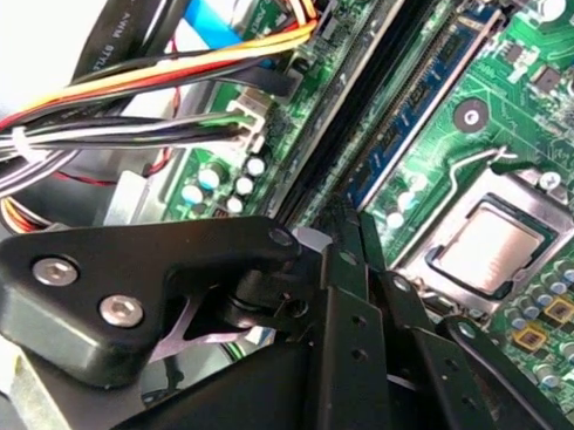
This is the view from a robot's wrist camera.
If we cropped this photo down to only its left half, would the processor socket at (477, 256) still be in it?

No.

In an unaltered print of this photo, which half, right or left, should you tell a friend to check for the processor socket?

Right.

